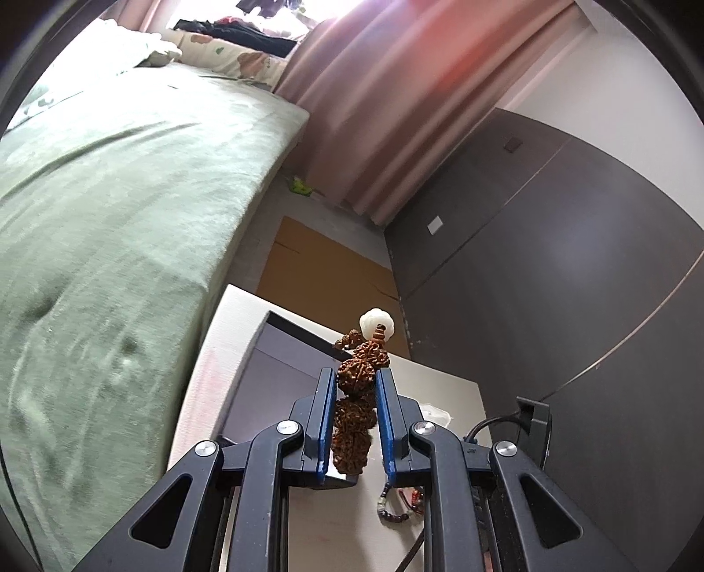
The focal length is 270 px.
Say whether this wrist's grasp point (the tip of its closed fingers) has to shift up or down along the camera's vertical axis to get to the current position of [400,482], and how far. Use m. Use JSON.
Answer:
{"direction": "down", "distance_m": 0.018}

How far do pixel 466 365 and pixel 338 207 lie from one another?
127.8 cm

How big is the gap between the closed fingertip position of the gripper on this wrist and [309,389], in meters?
0.106

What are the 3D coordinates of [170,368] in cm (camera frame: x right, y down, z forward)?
(-16.4, 5.6, 19.8)

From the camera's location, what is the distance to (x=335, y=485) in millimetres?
174

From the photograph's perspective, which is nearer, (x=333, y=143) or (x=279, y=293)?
(x=279, y=293)

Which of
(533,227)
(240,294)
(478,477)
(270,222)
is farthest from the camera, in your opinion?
(270,222)

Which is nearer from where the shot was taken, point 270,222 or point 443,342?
point 443,342

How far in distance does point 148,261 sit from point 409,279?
4.227 ft

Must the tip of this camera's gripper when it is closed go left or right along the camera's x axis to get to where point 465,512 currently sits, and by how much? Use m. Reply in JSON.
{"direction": "right", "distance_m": 0.025}

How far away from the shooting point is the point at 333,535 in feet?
0.588

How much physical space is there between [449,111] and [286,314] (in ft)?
5.010

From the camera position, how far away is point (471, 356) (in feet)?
2.962

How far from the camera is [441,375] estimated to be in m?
0.423

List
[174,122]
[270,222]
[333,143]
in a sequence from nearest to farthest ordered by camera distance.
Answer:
[174,122] → [270,222] → [333,143]

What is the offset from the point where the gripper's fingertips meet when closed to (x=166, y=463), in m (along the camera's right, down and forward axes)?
(-0.151, 0.093, 0.021)

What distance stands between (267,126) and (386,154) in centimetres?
87.0

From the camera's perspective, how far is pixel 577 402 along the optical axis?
1.661 feet

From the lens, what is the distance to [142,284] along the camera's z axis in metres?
0.215

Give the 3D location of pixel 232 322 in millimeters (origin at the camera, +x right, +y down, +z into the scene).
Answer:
(-127, 17, 263)

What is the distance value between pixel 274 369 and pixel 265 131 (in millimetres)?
789

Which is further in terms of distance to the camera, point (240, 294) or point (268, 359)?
point (240, 294)

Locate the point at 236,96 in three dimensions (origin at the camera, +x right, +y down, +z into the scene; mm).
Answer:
(-481, -859, 788)

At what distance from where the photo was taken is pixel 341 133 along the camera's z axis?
1290mm

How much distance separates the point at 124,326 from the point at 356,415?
0.220 metres

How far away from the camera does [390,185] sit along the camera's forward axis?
155.2 cm

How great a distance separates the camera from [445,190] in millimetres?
1404
